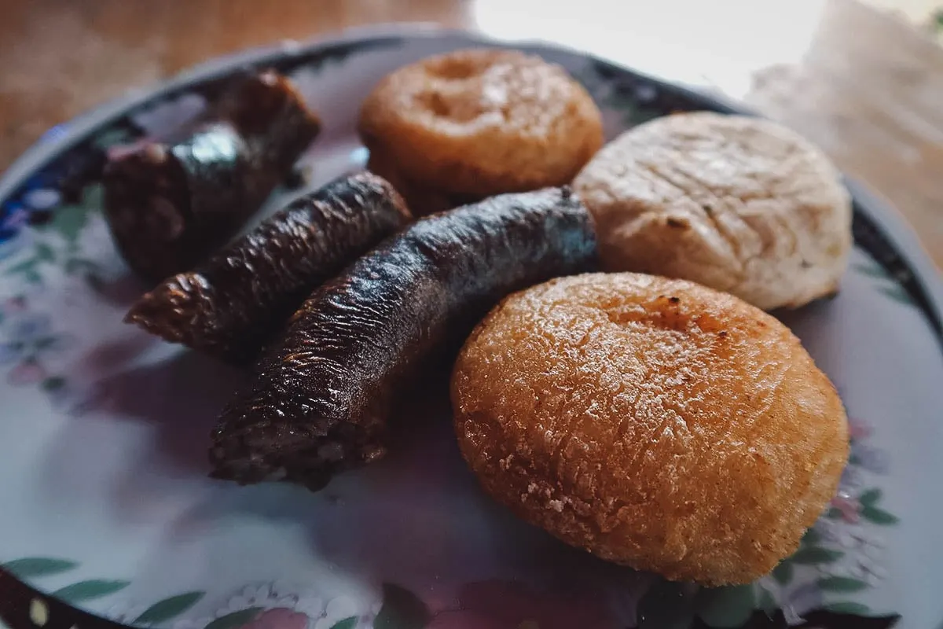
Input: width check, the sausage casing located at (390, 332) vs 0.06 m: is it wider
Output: No.
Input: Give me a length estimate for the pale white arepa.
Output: Roughly 0.060 m at its longest.
